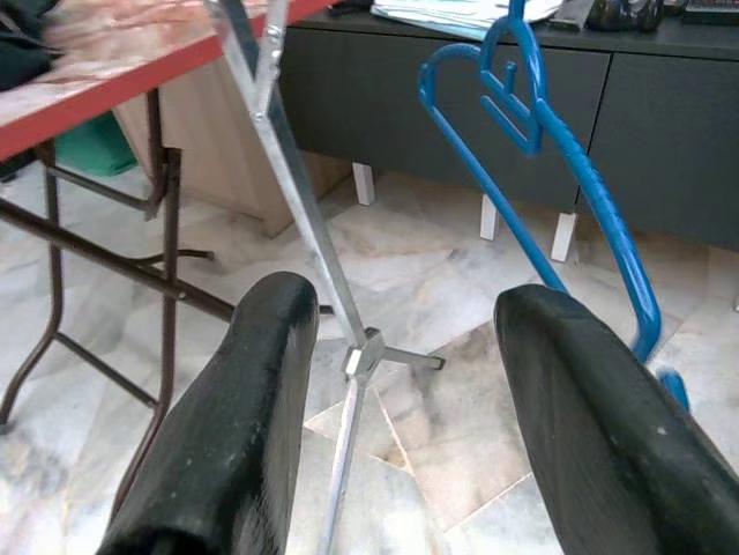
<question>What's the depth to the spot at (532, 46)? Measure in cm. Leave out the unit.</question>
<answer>19.5</answer>
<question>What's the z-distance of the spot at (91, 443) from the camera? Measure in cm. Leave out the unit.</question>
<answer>90.5</answer>
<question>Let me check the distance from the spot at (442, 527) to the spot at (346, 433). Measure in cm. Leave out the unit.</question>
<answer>25.4</answer>
